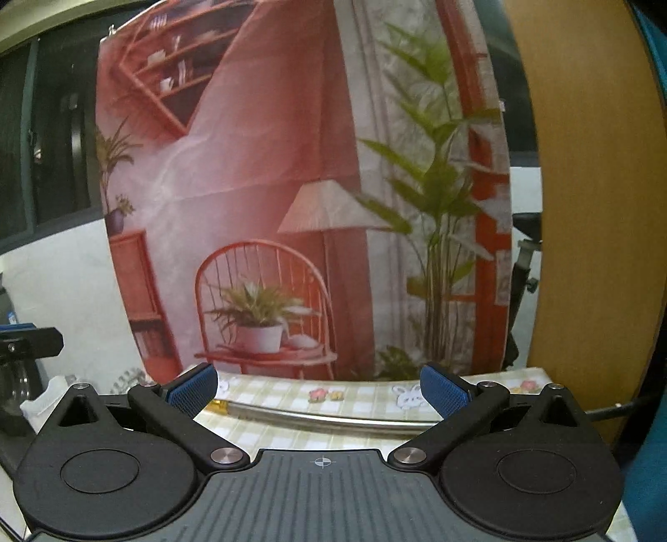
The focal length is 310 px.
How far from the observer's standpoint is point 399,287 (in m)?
0.79

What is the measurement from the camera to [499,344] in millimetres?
767

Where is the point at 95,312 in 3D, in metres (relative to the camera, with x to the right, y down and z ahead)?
(-1.079, 0.102, 1.223)

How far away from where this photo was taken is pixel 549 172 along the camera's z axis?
1.531 feet

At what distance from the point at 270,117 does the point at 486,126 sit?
1.785 feet

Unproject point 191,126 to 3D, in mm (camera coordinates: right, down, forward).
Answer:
(-356, -461, 731)

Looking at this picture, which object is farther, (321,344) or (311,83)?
(321,344)

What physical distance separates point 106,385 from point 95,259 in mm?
636

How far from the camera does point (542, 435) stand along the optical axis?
54 mm

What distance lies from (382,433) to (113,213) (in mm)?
1006

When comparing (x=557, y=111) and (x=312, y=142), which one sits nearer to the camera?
(x=557, y=111)

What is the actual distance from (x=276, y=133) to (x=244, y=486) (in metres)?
0.80

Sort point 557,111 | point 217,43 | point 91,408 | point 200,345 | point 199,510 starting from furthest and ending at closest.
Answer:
1. point 200,345
2. point 217,43
3. point 557,111
4. point 91,408
5. point 199,510

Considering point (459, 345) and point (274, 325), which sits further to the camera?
point (274, 325)

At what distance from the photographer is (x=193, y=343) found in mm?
953

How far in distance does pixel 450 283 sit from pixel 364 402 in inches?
14.83

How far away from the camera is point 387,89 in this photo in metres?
0.63

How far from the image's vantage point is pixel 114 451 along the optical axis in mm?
49

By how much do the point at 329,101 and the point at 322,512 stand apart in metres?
0.80

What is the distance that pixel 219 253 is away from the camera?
83.6 centimetres

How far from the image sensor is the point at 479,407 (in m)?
0.07

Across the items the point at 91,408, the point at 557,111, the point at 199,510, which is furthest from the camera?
the point at 557,111

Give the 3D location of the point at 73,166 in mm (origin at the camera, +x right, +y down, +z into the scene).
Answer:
(-2274, -1151, 2048)
